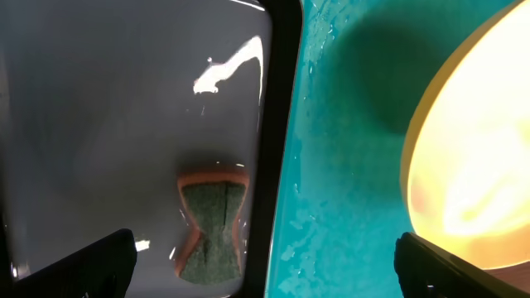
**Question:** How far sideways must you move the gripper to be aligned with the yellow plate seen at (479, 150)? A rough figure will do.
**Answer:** That's 14 cm to the right.

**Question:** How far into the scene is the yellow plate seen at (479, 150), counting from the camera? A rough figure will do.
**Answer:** Roughly 17 cm.

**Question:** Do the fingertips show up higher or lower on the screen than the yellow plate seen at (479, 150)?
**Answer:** In the image, the fingertips appear lower than the yellow plate seen at (479, 150).

